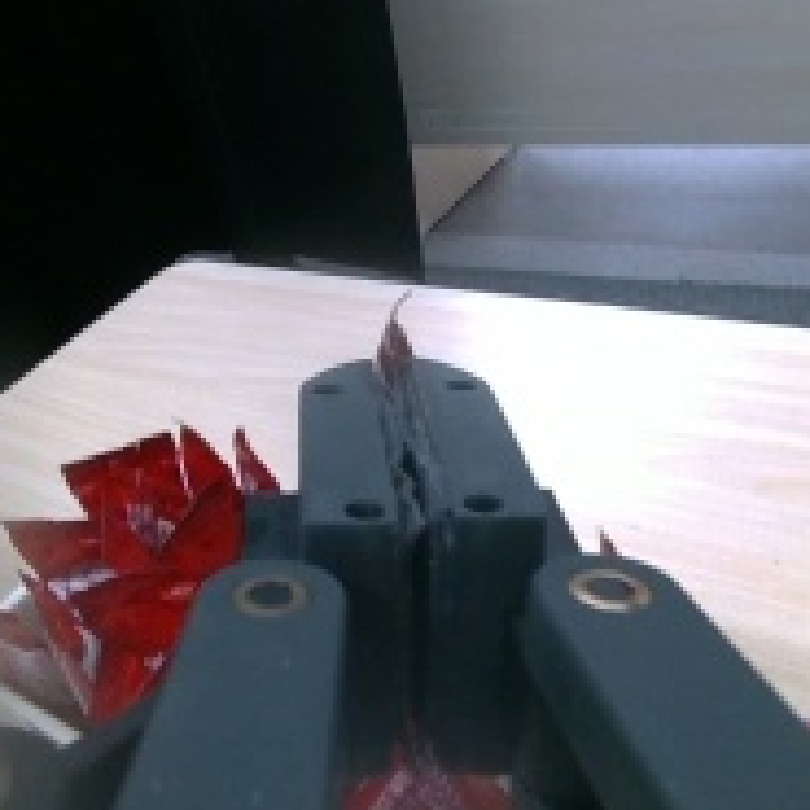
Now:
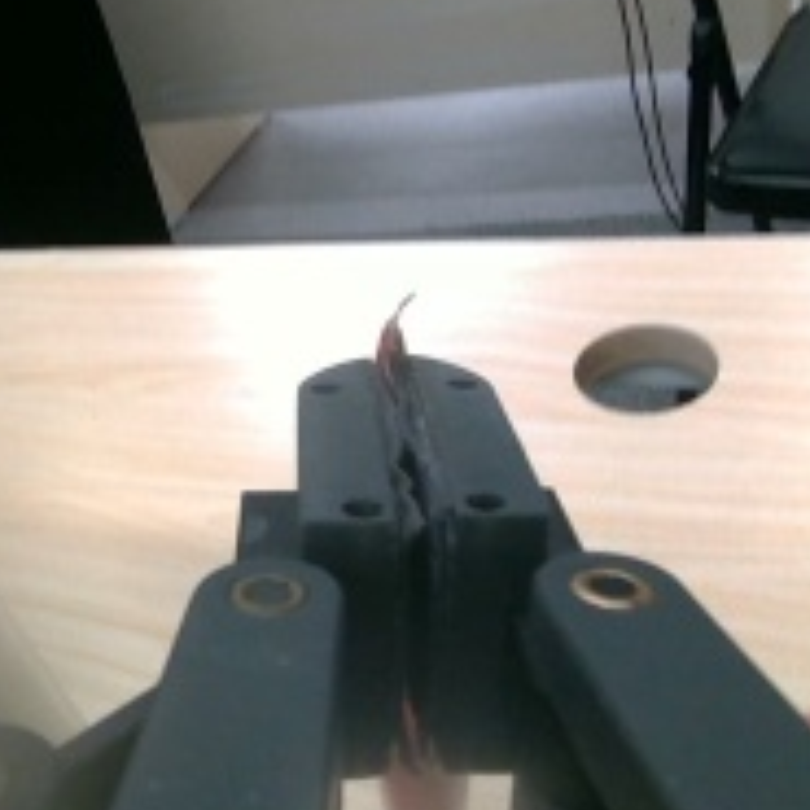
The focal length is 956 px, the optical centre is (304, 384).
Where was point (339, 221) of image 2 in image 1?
[585, 261]
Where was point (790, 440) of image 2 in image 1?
out of view
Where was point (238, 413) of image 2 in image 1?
[641, 483]
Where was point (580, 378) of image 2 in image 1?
out of view
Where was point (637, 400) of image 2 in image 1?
out of view
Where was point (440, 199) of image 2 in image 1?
[697, 251]
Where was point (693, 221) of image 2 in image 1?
out of view
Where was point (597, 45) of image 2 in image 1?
out of view
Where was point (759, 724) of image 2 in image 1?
on the gripper
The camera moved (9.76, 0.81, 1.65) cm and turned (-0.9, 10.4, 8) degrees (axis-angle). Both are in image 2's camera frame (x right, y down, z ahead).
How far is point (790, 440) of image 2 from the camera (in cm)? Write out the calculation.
Match in image 1: out of view, so can't triangulate
Depth ≈ 30.1 cm
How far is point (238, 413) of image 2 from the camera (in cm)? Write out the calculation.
Match in image 1: (641, 483)
Lens distortion: small
With the camera's turn undone = (641, 483) rotated by (0.9, -10.4, -8) degrees = (465, 430)
Shift in x = 465 − 238 = 227 px
Pixels from centre = 465 − 304 = 161 px
Depth = (focal length × move right − pixels from centre × move ahead) / shift = (956 × 9.76 − 161 × 1.65) / 227 = (9330.56 − 265.65) / 227 = 9064.91 / 227 = 39.9 cm
